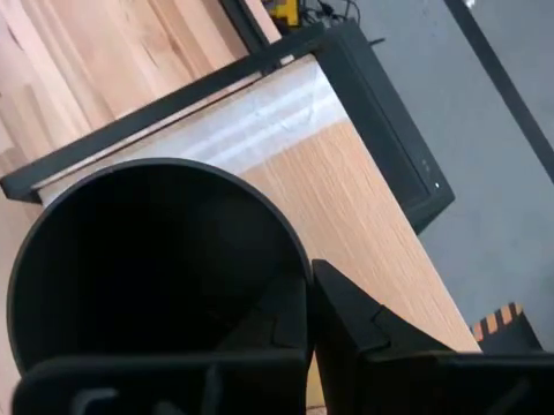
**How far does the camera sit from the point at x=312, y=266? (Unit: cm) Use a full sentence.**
The point at x=312, y=266 is at a depth of 9.8 centimetres.

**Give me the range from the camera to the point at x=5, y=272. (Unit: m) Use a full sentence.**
The point at x=5, y=272 is at a depth of 0.359 metres.

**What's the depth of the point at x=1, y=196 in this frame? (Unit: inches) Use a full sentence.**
From the lens, the point at x=1, y=196 is about 14.5 inches away.

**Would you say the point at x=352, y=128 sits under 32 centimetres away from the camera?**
Yep.

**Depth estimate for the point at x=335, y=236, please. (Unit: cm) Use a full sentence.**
The point at x=335, y=236 lies at roughly 24.5 centimetres from the camera.

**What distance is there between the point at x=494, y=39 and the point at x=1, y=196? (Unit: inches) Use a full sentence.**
A straight line from the point at x=494, y=39 to the point at x=1, y=196 would be 69.0 inches long.

